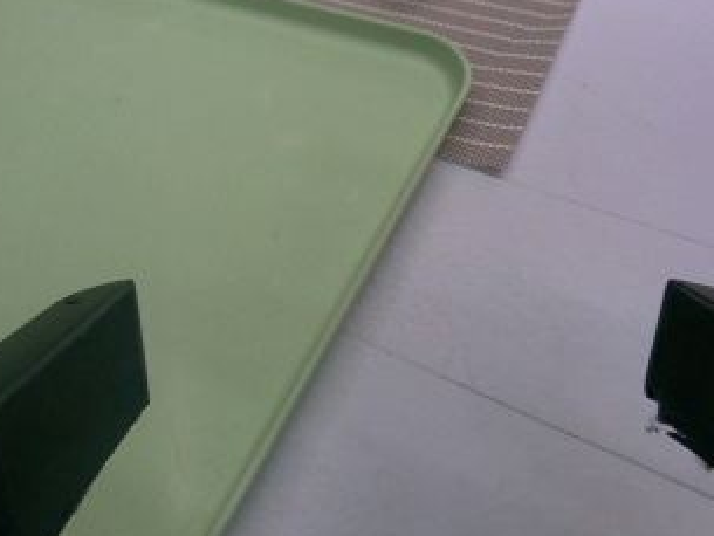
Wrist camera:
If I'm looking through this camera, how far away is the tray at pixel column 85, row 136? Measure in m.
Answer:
Close to 0.248 meters.
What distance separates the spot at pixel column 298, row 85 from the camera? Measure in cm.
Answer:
The camera is 25.3 centimeters from the spot at pixel column 298, row 85.
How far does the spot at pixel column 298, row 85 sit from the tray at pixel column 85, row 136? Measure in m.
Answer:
About 0.109 meters, straight-line.
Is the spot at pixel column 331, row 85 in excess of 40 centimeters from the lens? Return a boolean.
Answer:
false
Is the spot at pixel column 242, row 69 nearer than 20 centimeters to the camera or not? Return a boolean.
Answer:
false
